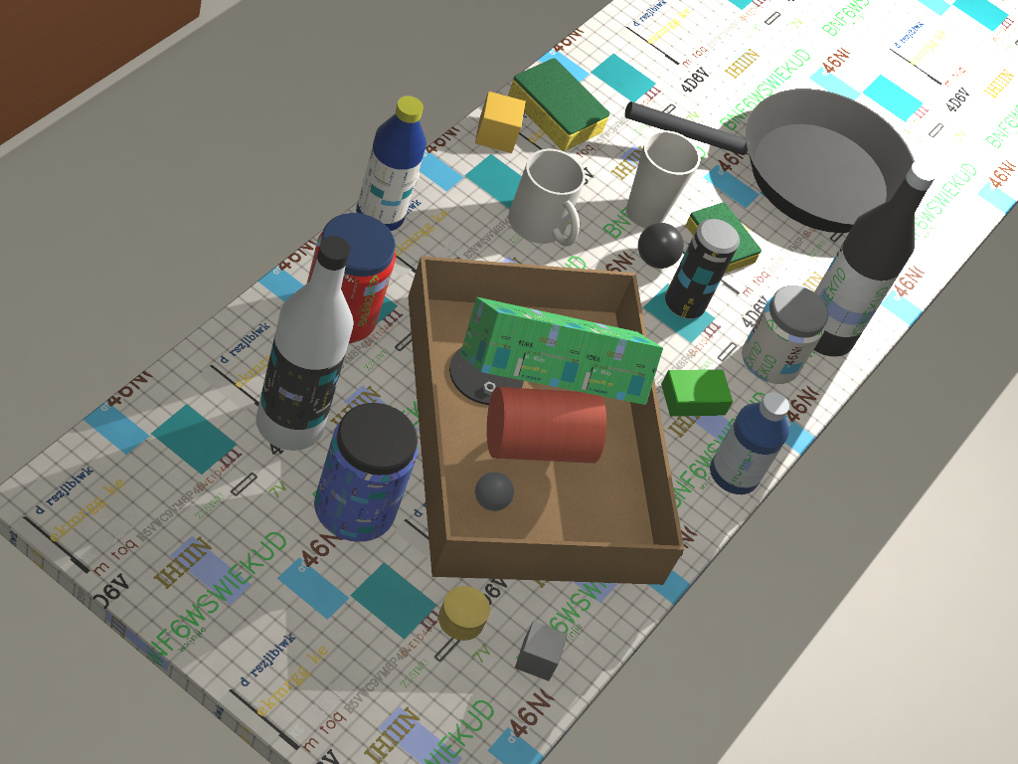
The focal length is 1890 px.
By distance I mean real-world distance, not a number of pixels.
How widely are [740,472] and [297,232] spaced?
49.30 inches

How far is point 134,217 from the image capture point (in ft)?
10.202

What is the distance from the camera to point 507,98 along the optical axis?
2398mm

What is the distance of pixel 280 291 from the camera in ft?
7.190

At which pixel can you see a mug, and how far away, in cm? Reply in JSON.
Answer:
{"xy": [546, 425], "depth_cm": 204.2}

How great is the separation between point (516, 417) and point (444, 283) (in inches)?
9.80

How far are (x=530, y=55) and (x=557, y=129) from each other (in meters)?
1.180

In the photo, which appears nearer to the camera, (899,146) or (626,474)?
(626,474)

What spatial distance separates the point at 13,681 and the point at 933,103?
1.508m

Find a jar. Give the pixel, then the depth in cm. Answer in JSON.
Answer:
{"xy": [785, 334], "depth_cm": 221.5}

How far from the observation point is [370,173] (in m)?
2.224

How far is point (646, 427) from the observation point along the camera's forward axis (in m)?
2.151

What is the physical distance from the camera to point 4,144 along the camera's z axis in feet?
10.284

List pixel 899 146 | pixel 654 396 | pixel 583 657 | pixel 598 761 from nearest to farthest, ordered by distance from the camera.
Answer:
pixel 583 657 < pixel 654 396 < pixel 899 146 < pixel 598 761

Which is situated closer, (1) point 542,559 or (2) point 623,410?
(1) point 542,559

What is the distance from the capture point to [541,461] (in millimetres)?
2134

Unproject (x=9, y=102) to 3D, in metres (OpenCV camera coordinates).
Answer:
(-0.810, -0.452, 3.067)

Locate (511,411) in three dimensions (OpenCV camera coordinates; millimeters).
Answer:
(3, 32, 2034)

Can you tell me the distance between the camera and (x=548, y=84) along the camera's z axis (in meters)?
2.449
